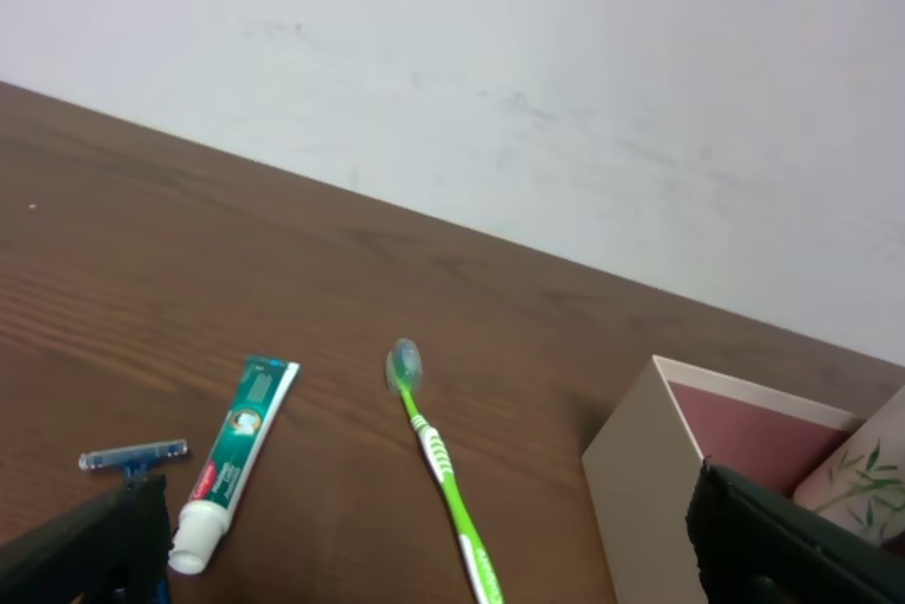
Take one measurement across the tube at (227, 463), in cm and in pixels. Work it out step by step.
True size ≈ 2.0 cm
Edge pixels: (209, 455), (247, 472)
Size in the image = √((247 - 209)² + (472 - 455)²) = 42 px
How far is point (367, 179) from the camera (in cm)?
60.5
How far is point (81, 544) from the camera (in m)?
0.07
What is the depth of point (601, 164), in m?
0.58
